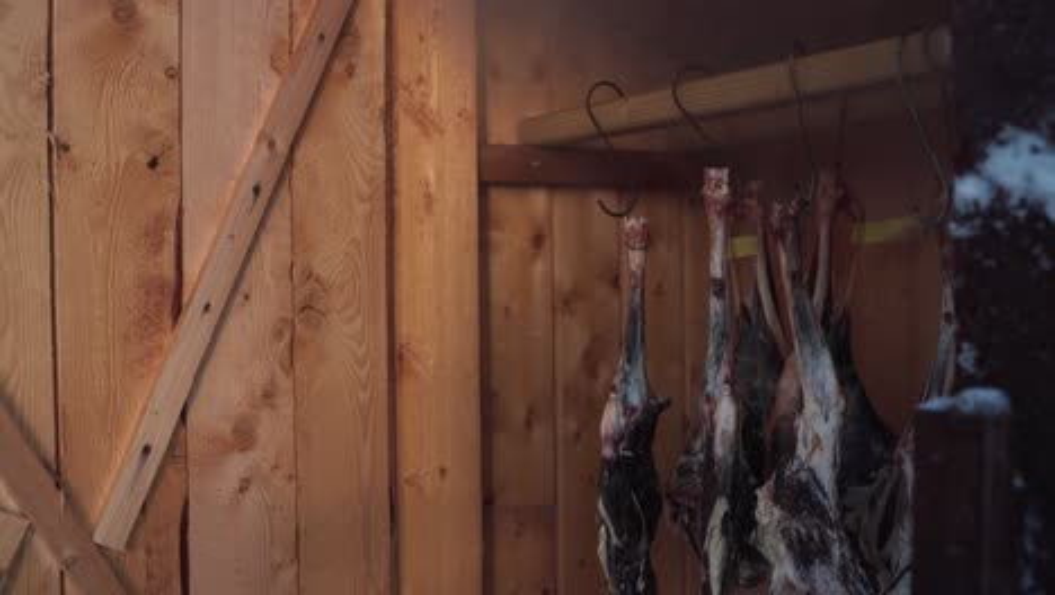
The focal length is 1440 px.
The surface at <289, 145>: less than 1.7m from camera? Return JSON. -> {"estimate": false}
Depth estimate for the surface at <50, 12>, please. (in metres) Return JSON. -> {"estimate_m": 2.13}
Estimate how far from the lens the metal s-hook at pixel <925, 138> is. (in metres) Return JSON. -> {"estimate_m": 1.89}
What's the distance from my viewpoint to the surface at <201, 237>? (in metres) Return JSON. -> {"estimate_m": 2.24}
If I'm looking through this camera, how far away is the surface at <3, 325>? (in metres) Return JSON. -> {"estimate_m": 2.11}
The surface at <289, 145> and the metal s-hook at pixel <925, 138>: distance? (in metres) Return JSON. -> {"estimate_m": 1.00}
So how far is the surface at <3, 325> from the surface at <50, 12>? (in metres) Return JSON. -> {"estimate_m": 0.47}
